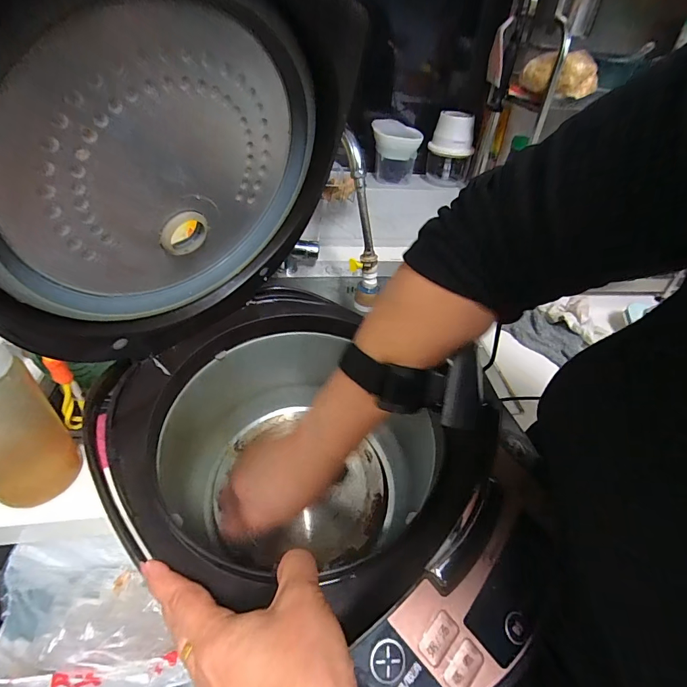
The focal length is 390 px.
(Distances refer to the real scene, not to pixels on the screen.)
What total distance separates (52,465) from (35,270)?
0.965 ft

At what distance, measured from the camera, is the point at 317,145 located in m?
0.32

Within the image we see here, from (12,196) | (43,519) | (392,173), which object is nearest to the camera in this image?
(12,196)

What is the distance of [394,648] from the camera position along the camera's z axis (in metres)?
0.20

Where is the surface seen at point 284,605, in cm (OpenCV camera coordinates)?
(-2.8, 12.6, 19.5)

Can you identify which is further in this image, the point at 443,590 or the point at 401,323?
the point at 401,323

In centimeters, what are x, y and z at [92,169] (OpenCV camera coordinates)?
(-14.0, -9.8, 21.7)

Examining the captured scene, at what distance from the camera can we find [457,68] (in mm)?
1024

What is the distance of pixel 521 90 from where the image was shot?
0.62m

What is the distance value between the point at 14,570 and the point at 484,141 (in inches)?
40.21

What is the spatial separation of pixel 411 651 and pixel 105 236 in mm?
299

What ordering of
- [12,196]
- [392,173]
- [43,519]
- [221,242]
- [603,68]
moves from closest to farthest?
1. [12,196]
2. [221,242]
3. [43,519]
4. [603,68]
5. [392,173]

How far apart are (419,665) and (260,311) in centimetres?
30.6

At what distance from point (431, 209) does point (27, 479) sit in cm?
84.9

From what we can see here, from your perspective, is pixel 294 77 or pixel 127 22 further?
pixel 294 77

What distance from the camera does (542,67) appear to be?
1.927 feet

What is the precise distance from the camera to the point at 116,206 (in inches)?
9.52

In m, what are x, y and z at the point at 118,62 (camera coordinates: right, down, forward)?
(-0.109, -0.138, 0.186)

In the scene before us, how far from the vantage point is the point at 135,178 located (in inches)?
9.42

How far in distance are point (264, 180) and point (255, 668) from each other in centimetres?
31.3

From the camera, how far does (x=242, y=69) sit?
0.23 meters

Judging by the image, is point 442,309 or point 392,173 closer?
point 442,309

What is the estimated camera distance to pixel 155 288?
312mm
